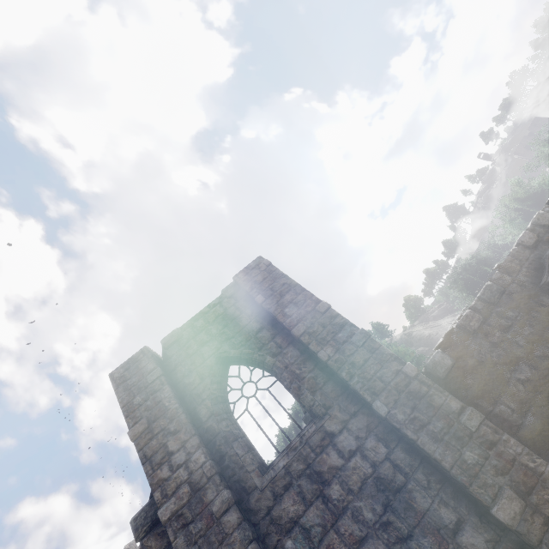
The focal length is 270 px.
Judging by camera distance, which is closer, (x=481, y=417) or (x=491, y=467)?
(x=491, y=467)

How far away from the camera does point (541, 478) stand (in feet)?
15.6

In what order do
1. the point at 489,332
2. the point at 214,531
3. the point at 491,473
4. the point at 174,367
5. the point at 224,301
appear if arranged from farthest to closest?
the point at 224,301 > the point at 174,367 > the point at 489,332 > the point at 214,531 > the point at 491,473

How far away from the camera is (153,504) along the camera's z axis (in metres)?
5.97

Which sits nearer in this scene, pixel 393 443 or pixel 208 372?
pixel 393 443

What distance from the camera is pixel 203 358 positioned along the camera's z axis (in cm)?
805

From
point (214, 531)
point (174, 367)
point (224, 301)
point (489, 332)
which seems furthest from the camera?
point (224, 301)

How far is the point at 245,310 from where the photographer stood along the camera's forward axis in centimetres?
879

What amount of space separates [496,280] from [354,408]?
208 inches

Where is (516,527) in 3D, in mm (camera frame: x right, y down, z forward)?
(3931, 4098, 4453)

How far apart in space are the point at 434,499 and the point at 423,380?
2111mm

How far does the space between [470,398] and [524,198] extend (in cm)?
3429

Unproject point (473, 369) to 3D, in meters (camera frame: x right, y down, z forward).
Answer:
(4.58, 2.17, 6.30)

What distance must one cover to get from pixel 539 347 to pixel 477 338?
1.20m

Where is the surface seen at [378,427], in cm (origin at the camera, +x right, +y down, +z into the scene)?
(228, 335, 600)

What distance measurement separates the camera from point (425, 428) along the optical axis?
5.54m

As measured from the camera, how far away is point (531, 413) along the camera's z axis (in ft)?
18.3

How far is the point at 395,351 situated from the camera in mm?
38344

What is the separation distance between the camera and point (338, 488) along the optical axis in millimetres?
5488

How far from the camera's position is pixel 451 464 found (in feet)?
16.8

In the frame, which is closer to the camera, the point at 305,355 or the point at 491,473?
the point at 491,473

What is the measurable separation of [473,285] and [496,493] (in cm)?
4161

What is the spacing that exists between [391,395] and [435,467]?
1.43 meters
